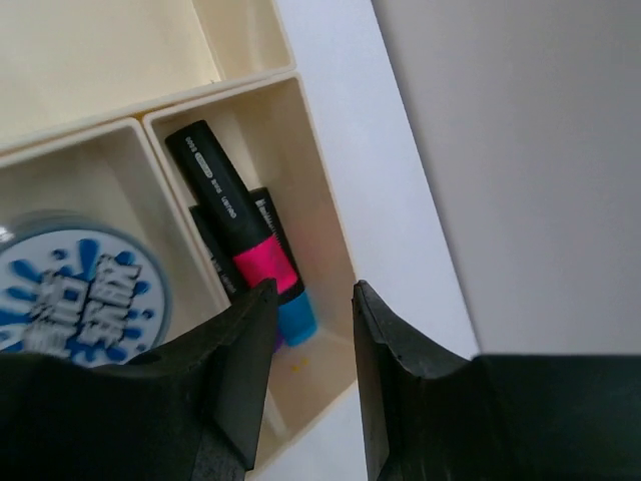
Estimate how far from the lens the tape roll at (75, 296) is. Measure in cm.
13.1

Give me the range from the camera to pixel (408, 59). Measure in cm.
30.6

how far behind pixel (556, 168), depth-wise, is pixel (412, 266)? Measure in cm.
8.9

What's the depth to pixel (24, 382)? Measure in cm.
3.3

